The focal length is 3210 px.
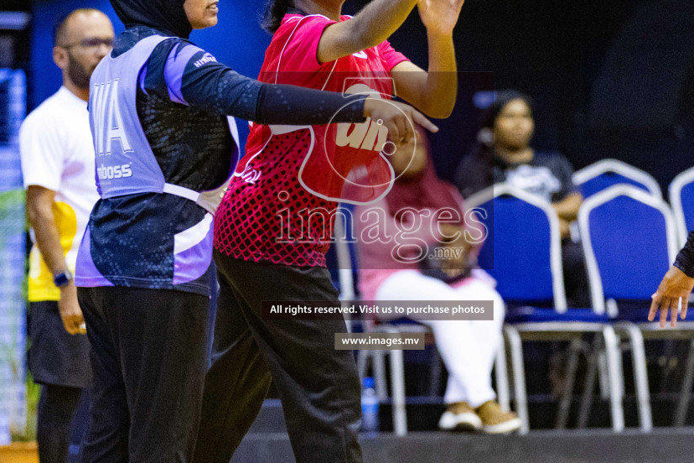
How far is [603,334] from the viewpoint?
590 inches

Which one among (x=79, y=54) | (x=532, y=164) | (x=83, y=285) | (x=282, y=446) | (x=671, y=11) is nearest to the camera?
(x=83, y=285)

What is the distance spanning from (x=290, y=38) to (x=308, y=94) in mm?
635

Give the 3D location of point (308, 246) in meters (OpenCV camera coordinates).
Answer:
(-0.08, 0.03, 6.65)

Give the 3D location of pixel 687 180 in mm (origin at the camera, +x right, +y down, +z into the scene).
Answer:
(1615, -240, 15203)

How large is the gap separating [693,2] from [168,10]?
15385 mm

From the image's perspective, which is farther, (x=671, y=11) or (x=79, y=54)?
(x=671, y=11)

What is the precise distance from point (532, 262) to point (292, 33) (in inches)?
290

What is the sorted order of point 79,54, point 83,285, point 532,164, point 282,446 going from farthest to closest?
1. point 532,164
2. point 282,446
3. point 79,54
4. point 83,285

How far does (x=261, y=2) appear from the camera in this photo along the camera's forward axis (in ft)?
61.3

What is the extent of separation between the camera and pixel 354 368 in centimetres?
664

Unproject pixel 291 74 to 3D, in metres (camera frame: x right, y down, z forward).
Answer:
(-0.12, -0.33, 6.69)

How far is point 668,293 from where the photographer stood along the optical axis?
25.4 ft

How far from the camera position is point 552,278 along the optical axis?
14064 millimetres

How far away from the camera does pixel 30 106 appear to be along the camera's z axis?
18.4m

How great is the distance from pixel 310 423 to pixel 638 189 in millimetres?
8863

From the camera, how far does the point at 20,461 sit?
586 inches

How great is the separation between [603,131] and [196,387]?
15.7 metres

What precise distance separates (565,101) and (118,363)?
51.1ft

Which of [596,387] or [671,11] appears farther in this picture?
[671,11]

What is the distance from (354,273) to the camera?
46.7ft

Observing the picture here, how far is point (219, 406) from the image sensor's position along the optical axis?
700 centimetres

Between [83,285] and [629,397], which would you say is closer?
[83,285]
